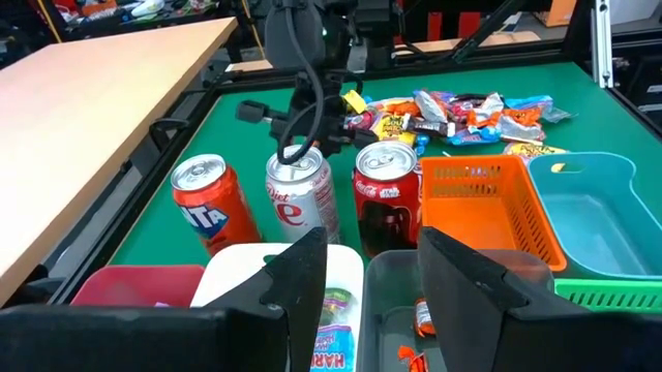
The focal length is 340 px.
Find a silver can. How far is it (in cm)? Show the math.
Position in the image: (300, 181)
Edges: (273, 203), (334, 193)
Span in the image = √((334 − 273)² + (203 − 193)²) = 62 px
Actual span ≈ 5.9 cm
Distance = focal length × actual span / span in the image = 340 × 5.9 / 62 = 32.4 cm
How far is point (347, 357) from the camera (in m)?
0.242
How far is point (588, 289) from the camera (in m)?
0.259
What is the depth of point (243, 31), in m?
2.478
